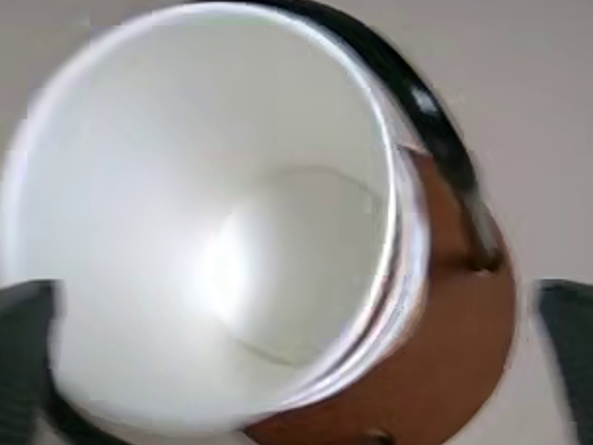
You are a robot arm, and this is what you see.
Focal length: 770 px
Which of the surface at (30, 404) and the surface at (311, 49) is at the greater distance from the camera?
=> the surface at (311, 49)
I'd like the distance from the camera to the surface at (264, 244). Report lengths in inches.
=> 8 inches
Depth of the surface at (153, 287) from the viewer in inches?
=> 8 inches
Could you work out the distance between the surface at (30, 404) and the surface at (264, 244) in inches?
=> 5 inches
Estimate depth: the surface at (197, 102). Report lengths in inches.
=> 7 inches
